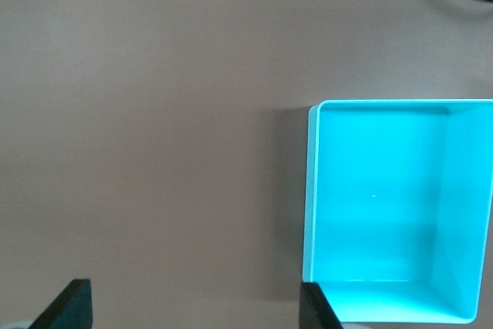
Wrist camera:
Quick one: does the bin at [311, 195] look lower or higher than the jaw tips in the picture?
higher
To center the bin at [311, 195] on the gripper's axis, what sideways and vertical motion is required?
right 150 millimetres and down 39 millimetres
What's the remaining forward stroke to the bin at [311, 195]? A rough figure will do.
372 millimetres
